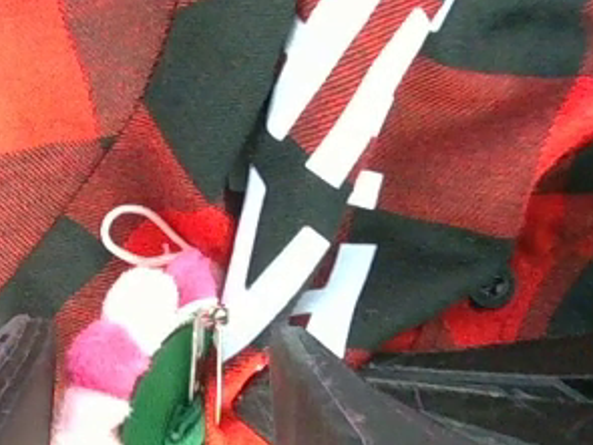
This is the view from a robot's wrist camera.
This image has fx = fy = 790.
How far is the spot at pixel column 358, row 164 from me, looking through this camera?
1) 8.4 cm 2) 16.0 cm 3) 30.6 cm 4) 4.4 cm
2)
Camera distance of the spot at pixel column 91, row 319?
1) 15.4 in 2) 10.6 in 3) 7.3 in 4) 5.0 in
3)
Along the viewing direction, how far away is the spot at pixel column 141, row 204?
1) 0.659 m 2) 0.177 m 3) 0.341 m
2)
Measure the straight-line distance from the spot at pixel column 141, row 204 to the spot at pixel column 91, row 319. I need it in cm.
3.2 cm
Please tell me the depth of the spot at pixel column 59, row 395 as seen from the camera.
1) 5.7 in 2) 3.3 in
1)
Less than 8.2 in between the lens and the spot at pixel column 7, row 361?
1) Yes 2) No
1)
